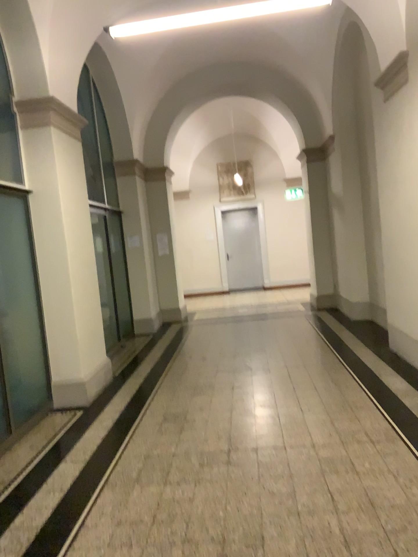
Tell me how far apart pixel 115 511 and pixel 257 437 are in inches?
47.7

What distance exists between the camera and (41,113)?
4.47m

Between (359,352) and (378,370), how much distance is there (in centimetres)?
52

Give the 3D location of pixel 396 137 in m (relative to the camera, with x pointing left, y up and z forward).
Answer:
(-1.87, 1.35, 4.64)

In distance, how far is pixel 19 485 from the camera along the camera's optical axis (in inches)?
121

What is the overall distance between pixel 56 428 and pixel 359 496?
2.60 meters

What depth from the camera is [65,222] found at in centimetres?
467

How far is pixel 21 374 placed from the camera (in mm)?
4211

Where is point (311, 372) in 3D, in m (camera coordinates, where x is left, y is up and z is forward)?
(-1.06, -1.02, 4.79)

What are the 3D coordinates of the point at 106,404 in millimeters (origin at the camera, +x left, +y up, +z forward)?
(994, -1297, 4574)

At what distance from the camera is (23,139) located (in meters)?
4.48

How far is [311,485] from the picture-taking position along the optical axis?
278 centimetres

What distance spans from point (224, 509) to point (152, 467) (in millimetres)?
753

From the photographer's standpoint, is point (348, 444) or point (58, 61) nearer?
point (348, 444)

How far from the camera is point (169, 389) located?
16.0 feet

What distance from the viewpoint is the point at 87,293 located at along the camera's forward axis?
16.2ft

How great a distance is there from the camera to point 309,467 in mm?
2977

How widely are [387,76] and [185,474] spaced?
427 cm

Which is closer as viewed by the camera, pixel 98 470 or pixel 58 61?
pixel 98 470

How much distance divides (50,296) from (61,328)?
13.6 inches
